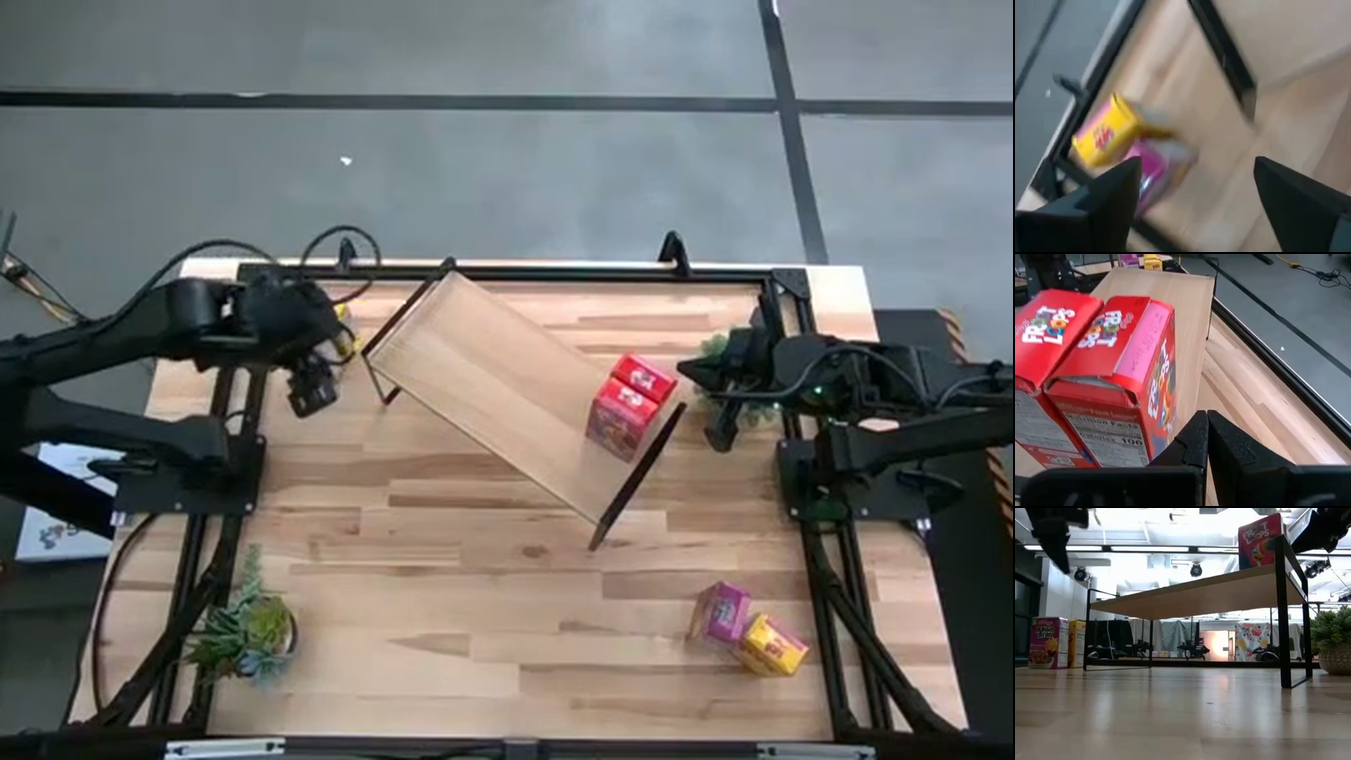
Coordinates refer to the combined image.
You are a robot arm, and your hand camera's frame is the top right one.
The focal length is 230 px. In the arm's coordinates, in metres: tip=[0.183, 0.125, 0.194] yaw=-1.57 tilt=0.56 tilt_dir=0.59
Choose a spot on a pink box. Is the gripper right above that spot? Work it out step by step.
Pink box: at (1160, 164)
Where the gripper would land: (1239, 158)
Gap right in the image ≈ -0.063 m
Gap up in the image ≈ -0.005 m
Image right, in the arm's axes = (cos(yaw), sin(yaw)) = (cos(-1.57), sin(-1.57)) = (0.001, -1.000)
Image up, in the arm's axes = (-sin(yaw), cos(yaw)) = (1.000, 0.001)
Move = gap right · image right + gap up · image up = -0.063 · (0.001, -1.000) + (-0.005) · (1.000, 0.001) = (-0.005, 0.063) m
Goal = tip + move = (0.183, 0.125) + (-0.005, 0.063) = (0.178, 0.188) m
Distance to move = √((-0.005)² + 0.063²) = 0.063 m
Lined up (within 0.02 m)? 0.063 ≥ 0.02, so no
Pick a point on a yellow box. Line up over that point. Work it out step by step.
Yellow box: at (1103, 133)
Where the gripper would land: (1239, 158)
Gap right in the image ≈ -0.122 m
Gap up in the image ≈ 0.026 m
Image right, in the arm's axes = (cos(yaw), sin(yaw)) = (cos(-1.57), sin(-1.57)) = (0.001, -1.000)
Image up, in the arm's axes = (-sin(yaw), cos(yaw)) = (1.000, 0.001)
Move = gap right · image right + gap up · image up = -0.122 · (0.001, -1.000) + 0.026 · (1.000, 0.001) = (0.026, 0.122) m
Goal = tip + move = (0.183, 0.125) + (0.026, 0.122) = (0.209, 0.247) m
Distance to move = √(0.026² + 0.122²) = 0.125 m
Lined up already (within 0.02 m)? 0.125 ≥ 0.02, so no
